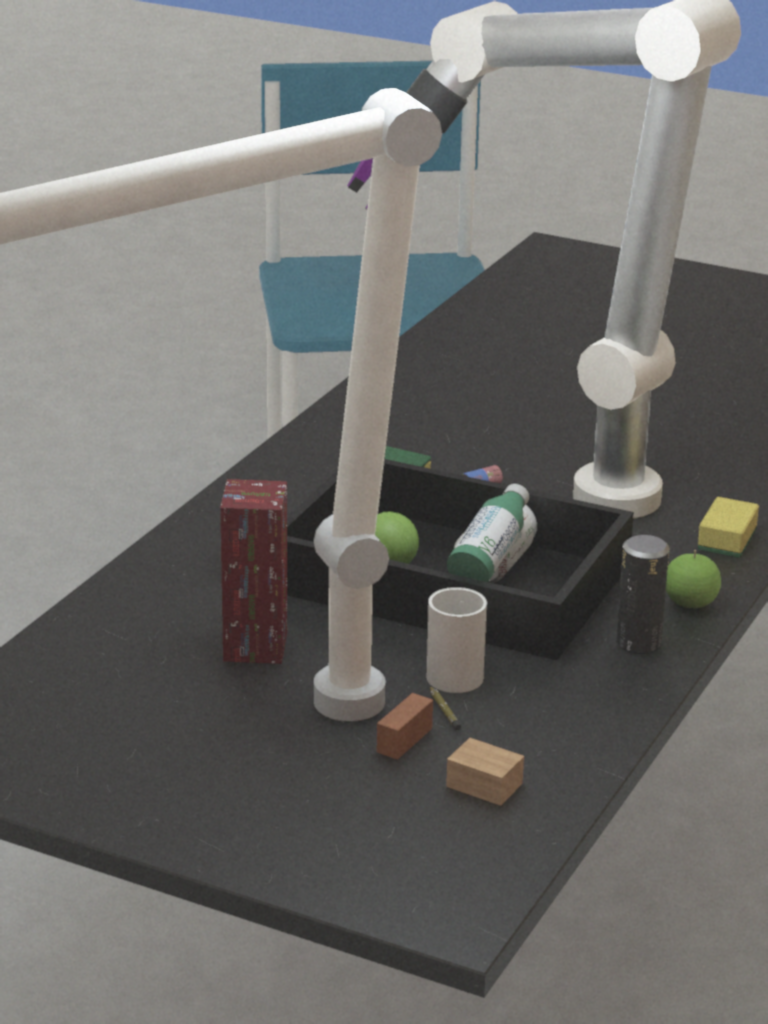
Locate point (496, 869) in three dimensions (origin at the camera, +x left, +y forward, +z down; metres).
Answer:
(-0.113, 2.298, 0.359)

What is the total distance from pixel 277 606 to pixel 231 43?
17.051 feet

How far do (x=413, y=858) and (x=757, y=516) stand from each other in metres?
0.857

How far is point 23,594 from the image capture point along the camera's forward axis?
4.225 meters

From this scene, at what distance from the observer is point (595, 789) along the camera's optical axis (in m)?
2.428

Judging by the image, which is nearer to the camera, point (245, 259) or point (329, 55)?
point (245, 259)

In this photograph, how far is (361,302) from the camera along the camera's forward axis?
7.701 feet

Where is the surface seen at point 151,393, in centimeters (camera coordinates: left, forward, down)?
(51.2, 503.4, -26.1)

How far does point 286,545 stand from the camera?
8.684ft

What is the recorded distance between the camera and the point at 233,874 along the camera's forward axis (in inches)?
89.89

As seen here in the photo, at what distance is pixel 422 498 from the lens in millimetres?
2949

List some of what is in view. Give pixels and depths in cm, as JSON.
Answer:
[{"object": "mug", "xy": [456, 640], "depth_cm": 256.5}, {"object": "block", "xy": [404, 726], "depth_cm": 246.5}]

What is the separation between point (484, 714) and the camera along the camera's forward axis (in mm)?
2556

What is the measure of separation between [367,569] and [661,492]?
681 mm

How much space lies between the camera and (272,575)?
8.506 feet

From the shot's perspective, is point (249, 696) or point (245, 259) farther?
point (245, 259)

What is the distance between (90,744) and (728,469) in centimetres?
105.9

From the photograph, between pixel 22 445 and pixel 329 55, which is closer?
pixel 22 445
